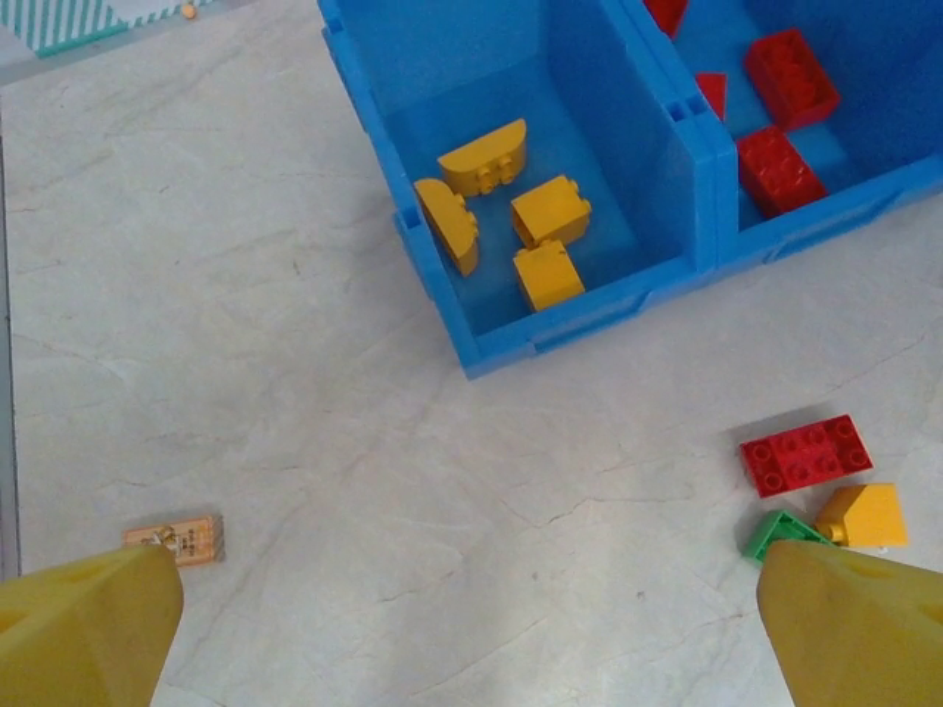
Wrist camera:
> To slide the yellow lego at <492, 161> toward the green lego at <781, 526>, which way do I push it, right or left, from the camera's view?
Right.
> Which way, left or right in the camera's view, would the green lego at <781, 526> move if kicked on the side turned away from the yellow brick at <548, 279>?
Left.
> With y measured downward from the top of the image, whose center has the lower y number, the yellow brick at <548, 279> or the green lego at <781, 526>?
The yellow brick.
